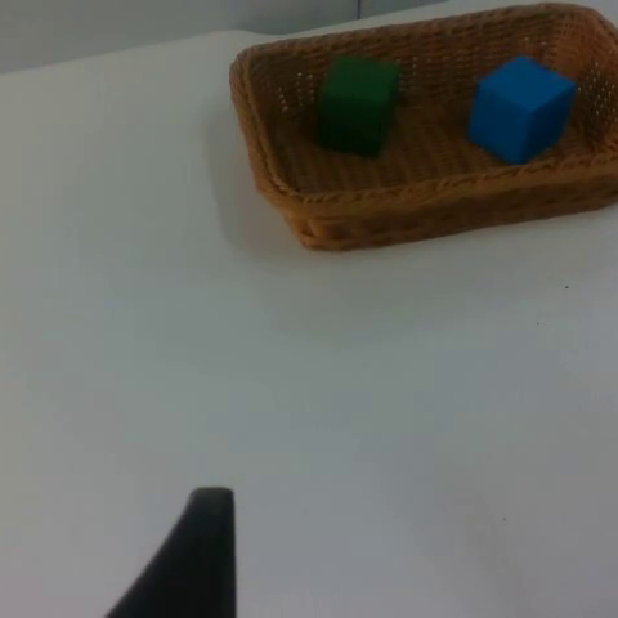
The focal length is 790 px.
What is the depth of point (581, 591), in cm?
39.4
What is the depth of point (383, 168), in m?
0.591
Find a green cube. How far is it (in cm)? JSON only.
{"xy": [357, 102], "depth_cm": 56.4}
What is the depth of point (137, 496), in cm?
43.9
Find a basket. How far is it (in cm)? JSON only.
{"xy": [282, 192], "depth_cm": 49.6}
